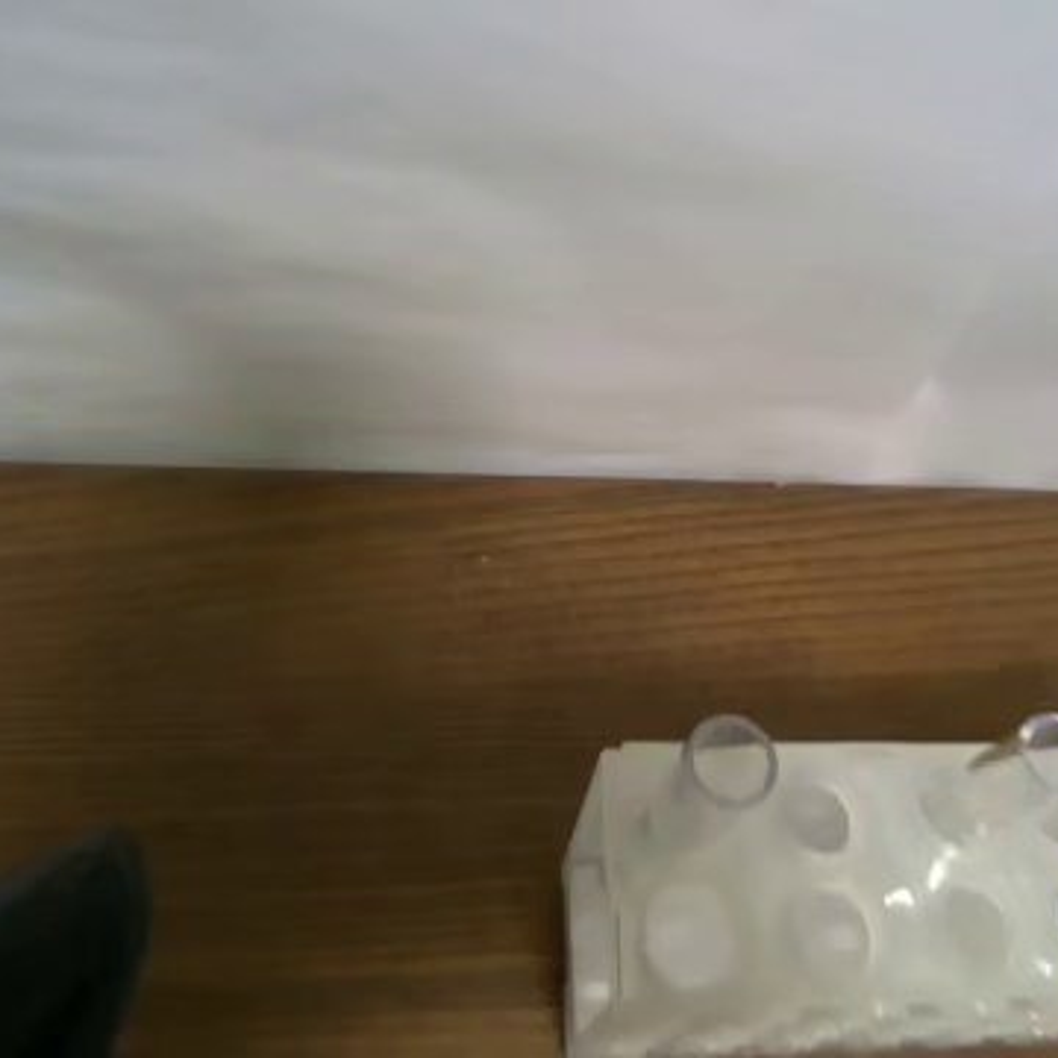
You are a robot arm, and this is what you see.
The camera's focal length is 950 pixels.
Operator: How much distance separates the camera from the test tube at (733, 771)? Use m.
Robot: Approximately 0.21 m.
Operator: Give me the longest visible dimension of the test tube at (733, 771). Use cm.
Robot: Probably 3 cm.
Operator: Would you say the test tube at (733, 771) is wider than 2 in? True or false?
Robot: false
